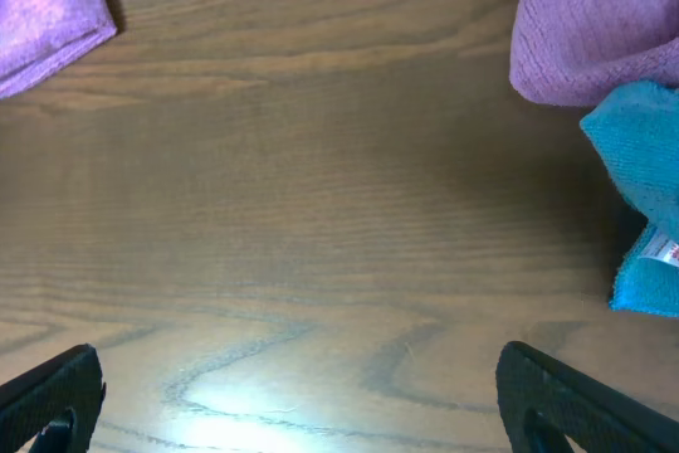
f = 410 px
You're trying to reach the violet-purple cloth near (591, 44). Move left or right? right
Along the gripper's forward direction, how far do the fingertips have left to the blue cloth near (641, 125)? 127 millimeters
How far does the blue cloth near (641, 125) sit to either side of the jaws? right 168 millimeters
fingertips to the violet-purple cloth near (591, 44), forward component along the approach axis only? 200 millimeters
